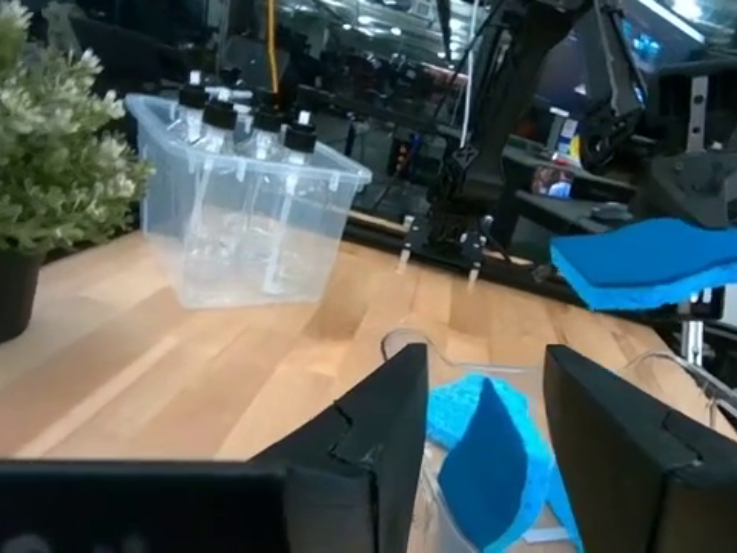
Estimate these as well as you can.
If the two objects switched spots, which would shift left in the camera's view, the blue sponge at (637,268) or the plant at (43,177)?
the blue sponge
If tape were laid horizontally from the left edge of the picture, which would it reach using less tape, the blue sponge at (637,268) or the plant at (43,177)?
the plant
